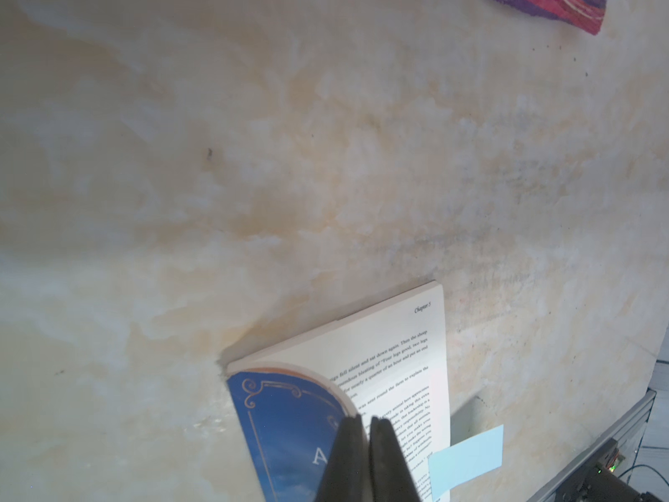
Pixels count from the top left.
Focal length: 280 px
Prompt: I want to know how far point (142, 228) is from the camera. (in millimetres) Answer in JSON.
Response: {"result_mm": 118}

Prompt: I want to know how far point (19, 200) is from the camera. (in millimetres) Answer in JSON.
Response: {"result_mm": 101}

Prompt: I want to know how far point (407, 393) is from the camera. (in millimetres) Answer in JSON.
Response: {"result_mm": 209}

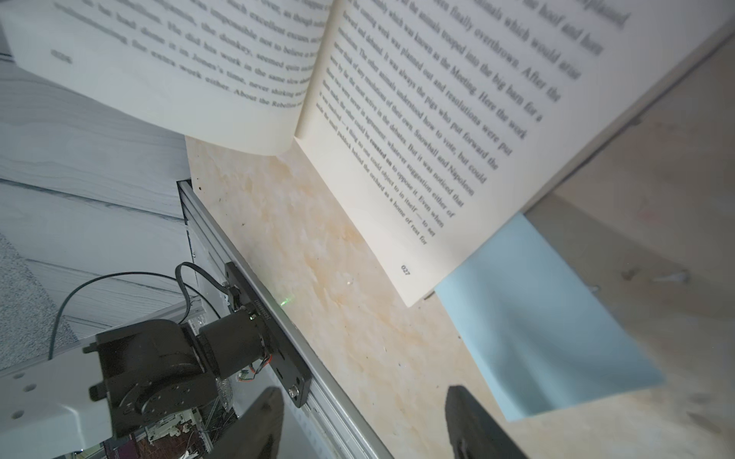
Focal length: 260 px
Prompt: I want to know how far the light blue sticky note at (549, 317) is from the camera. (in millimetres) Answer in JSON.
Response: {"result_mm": 91}

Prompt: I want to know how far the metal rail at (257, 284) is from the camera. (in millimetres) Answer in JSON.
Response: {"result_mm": 326}

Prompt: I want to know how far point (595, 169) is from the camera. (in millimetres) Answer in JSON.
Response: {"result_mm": 81}

